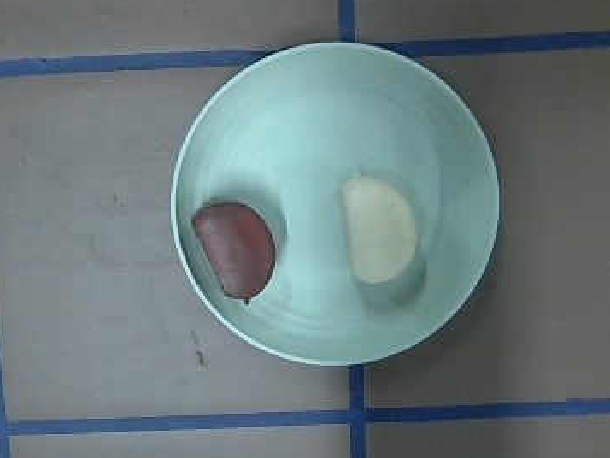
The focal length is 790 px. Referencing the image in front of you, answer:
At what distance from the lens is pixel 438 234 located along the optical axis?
508 mm

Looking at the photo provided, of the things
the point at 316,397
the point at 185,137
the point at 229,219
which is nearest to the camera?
the point at 229,219

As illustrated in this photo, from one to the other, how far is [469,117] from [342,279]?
0.425 ft

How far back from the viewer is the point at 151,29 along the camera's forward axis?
0.486 meters

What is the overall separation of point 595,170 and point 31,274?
368 mm

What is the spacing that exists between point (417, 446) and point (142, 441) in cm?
18.5

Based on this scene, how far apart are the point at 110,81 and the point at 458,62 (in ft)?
0.717

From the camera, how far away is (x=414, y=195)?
19.85 inches

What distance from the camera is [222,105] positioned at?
476 millimetres

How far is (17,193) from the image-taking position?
1.647ft

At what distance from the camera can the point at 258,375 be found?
52.7cm

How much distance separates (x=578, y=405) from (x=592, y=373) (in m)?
0.024

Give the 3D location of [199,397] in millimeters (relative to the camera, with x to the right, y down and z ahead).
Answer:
(-71, 112, 529)

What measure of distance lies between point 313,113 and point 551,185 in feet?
0.517

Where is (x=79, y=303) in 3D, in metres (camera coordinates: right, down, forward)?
(-0.148, 0.049, 0.516)

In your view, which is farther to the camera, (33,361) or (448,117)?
(33,361)

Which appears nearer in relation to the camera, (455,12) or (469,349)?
(455,12)

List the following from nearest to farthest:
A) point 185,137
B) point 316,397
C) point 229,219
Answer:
1. point 229,219
2. point 185,137
3. point 316,397

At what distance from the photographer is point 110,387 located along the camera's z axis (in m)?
0.526

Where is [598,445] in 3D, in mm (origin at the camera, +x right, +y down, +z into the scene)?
(196, 144, 540)

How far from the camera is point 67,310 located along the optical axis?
51.6cm

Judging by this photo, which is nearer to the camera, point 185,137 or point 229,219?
point 229,219

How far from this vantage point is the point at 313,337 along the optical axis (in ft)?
1.671
